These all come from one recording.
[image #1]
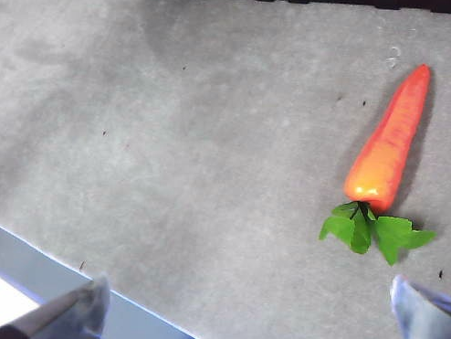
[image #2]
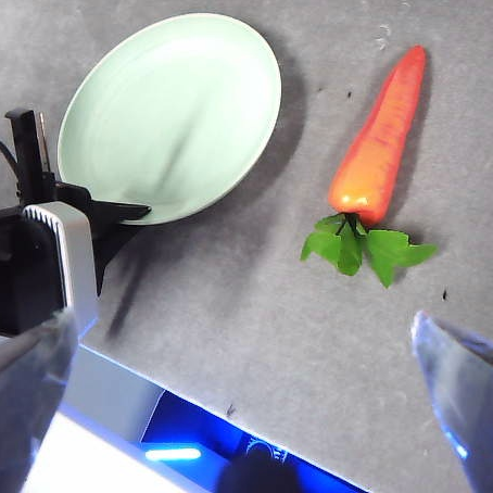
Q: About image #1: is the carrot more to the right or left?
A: right
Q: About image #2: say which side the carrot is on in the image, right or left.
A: right
